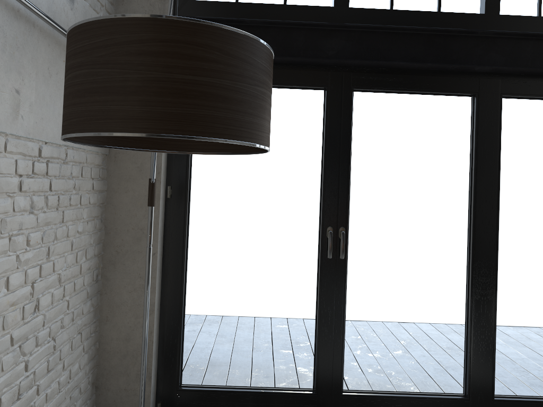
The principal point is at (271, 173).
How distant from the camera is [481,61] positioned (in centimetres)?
311

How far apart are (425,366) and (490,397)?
1.17 m

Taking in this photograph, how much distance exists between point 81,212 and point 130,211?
0.42m

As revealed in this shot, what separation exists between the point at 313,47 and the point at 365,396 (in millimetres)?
2315

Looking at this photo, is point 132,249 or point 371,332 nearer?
point 132,249

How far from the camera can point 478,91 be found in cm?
315

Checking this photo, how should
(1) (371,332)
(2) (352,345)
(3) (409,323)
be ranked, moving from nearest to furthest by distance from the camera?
1. (2) (352,345)
2. (1) (371,332)
3. (3) (409,323)

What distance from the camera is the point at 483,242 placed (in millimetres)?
3120

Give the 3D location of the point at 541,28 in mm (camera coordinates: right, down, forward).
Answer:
(1814, -970, 3157)

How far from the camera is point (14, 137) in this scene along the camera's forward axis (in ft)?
6.08

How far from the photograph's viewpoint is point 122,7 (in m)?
2.99

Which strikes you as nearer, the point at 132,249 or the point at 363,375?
the point at 132,249

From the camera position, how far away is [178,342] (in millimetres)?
3067

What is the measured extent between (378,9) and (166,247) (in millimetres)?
2122

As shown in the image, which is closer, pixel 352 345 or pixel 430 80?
pixel 430 80

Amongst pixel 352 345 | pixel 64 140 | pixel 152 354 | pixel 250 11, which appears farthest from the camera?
pixel 352 345

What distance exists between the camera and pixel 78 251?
2544 mm

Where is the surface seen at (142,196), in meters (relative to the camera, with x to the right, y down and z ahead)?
(-0.81, 0.15, 2.96)

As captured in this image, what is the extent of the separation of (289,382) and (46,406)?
2.04 m

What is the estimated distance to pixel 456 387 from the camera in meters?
3.81

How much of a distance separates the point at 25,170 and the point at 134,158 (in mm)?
1038

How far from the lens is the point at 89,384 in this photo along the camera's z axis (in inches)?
110

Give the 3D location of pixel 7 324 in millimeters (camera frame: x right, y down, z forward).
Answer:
(-1039, 594, 1845)
